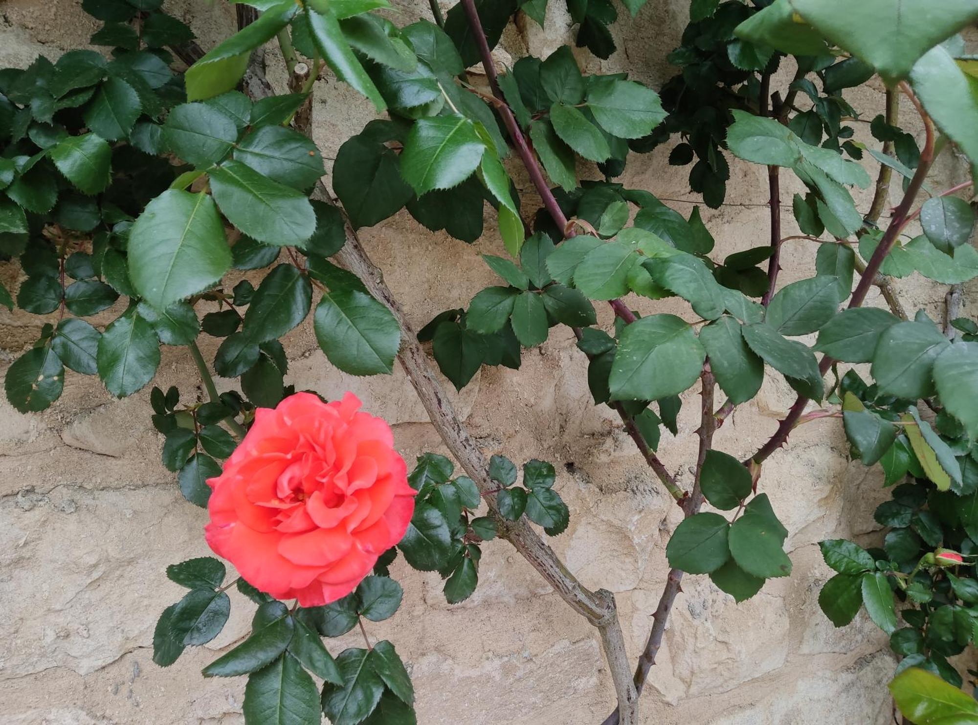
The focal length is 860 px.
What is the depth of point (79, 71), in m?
0.476
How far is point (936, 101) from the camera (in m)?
0.311
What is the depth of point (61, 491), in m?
0.603
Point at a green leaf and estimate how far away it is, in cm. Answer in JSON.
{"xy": [177, 247], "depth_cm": 35.4}
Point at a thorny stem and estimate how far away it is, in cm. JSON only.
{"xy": [868, 270], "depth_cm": 47.4}
